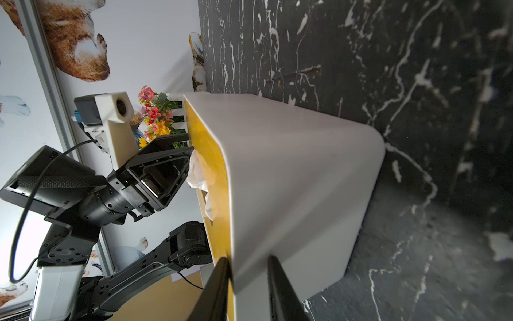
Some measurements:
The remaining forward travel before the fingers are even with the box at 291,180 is 0.2 in.
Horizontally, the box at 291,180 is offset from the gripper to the right.
